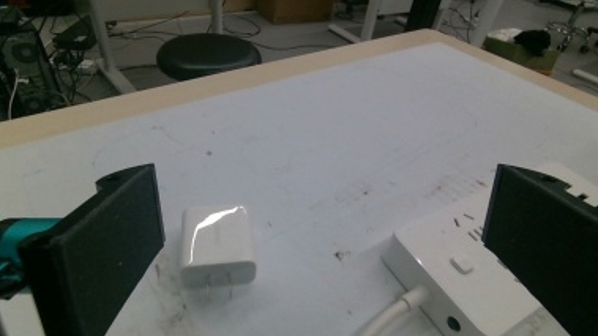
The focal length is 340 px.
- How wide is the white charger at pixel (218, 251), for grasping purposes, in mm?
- 44 millimeters.
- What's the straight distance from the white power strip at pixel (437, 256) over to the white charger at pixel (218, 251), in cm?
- 14.3 centimeters.
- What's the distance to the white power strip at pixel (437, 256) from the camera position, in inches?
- 8.9 inches.
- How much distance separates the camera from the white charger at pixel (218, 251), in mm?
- 214 millimeters.
